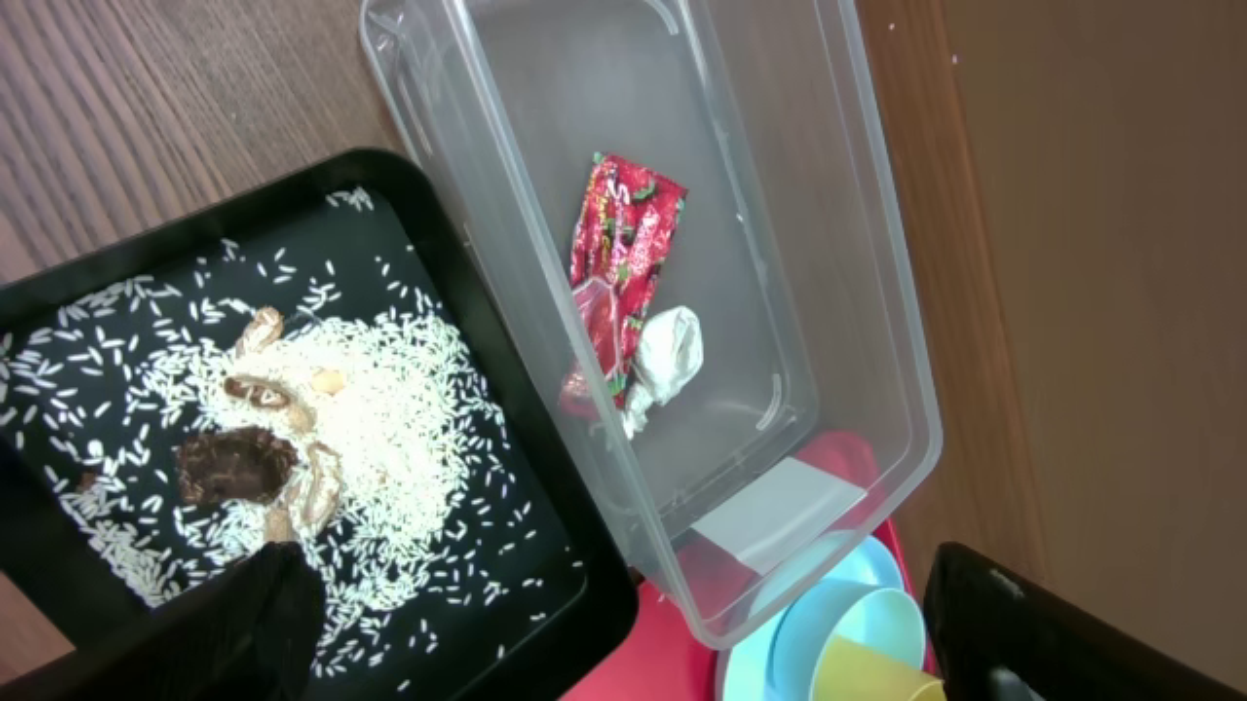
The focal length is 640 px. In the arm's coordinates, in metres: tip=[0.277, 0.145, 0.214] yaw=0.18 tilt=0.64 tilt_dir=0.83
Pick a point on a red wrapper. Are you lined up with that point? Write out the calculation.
Red wrapper: pixel (634, 197)
Where the gripper would land if it went straight down: (372, 386)
Offset right in the image ≈ 0.130 m
Offset up in the image ≈ 0.093 m
Image right, in the arm's axes = (cos(yaw), sin(yaw)) = (cos(0.18), sin(0.18)) = (0.984, 0.179)
Image up, in the arm's axes = (-sin(yaw), cos(yaw)) = (-0.179, 0.984)
Move = offset right * image right + offset up * image up = 0.130 * (0.984, 0.179) + 0.093 * (-0.179, 0.984) = (0.111, 0.115) m
Target = tip + move = (0.277, 0.145) + (0.111, 0.115) = (0.388, 0.260) m
Length of the move = sqrt(0.111^2 + 0.115^2) = 0.160 m
Lined up (within 0.02 m)? 0.160 >= 0.02, so no
